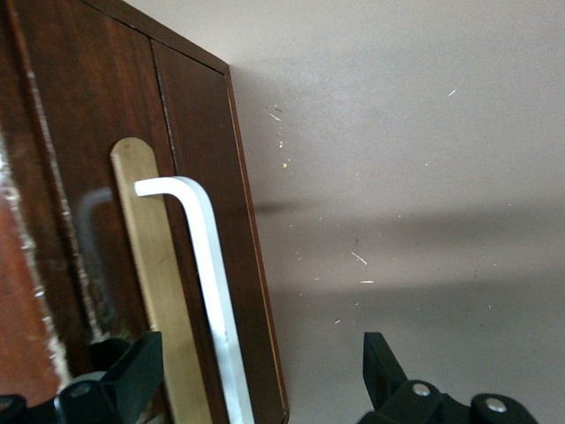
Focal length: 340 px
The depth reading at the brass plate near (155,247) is 16.5 cm.
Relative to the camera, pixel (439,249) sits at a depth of 28.4 cm.
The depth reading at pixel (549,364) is 27.8 cm.
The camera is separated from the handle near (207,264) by 15.8 cm.
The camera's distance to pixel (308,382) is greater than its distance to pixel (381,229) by 4.5 cm.
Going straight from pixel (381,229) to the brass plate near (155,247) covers 19.3 cm.
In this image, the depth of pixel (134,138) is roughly 16.4 cm.
